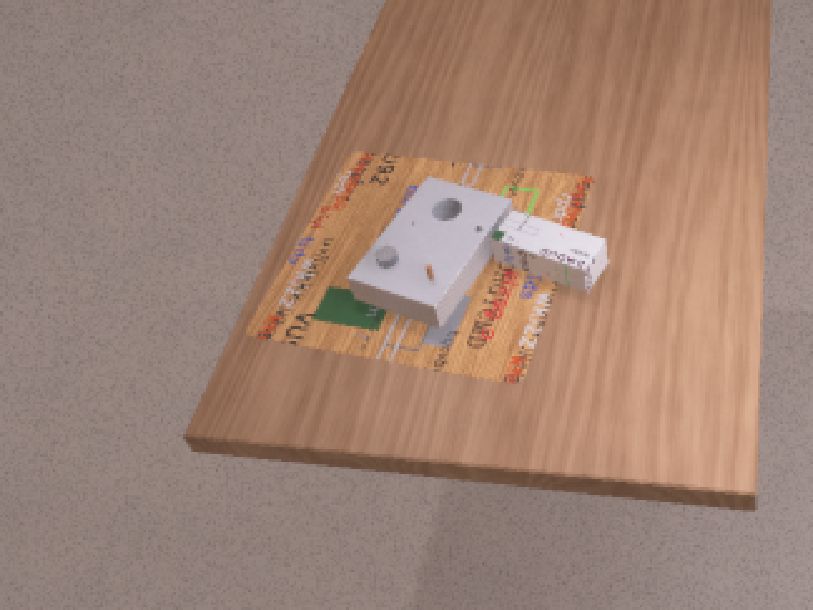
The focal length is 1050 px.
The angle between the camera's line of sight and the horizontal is 47°.
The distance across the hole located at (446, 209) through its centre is 33 mm.
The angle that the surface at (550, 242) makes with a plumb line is 89°.
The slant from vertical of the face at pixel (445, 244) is 90°.
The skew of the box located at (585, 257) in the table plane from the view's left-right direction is 35°.
